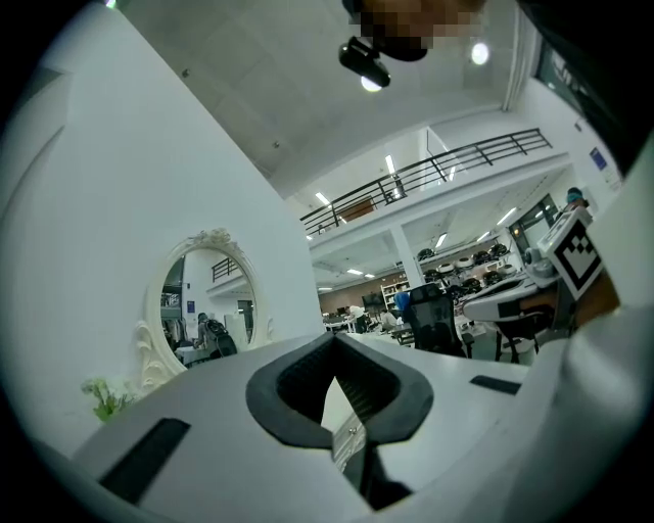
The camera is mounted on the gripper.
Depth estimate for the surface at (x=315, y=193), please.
203.1 in or so.
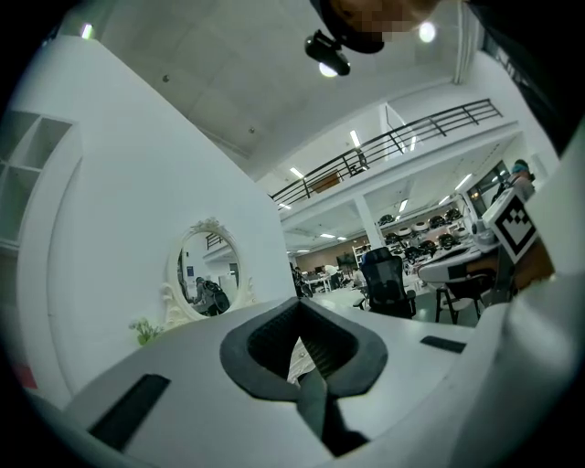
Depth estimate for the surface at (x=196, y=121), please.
118.6 in or so.
